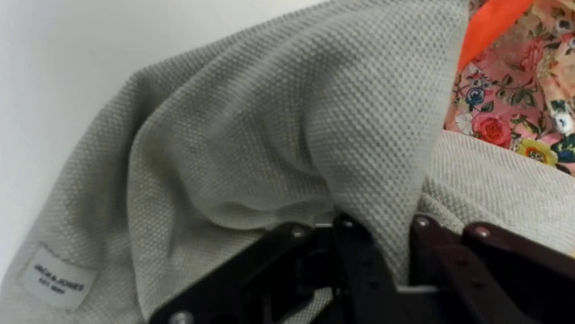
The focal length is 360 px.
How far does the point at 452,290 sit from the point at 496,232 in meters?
0.041

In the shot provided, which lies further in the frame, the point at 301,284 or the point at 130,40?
the point at 130,40

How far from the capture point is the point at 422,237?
0.117 m

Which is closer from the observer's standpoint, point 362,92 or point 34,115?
point 362,92

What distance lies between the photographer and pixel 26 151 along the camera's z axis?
0.205 m

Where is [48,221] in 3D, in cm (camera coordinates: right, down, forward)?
(-10.9, 2.7, 16.8)

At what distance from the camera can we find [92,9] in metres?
0.253

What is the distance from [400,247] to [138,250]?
4.96 inches

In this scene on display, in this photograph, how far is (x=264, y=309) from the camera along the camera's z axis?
10.3 cm

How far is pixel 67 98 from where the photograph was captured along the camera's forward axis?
8.91 inches

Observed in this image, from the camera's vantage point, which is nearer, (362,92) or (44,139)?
(362,92)

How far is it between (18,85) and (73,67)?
3.3cm

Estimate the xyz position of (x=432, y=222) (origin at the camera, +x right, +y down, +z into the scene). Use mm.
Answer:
(51, 21, 126)

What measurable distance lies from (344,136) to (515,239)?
64 mm

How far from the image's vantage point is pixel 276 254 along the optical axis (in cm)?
10.7

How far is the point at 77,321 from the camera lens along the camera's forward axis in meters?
0.181

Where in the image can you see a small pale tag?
[59,280]

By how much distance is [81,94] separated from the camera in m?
0.231
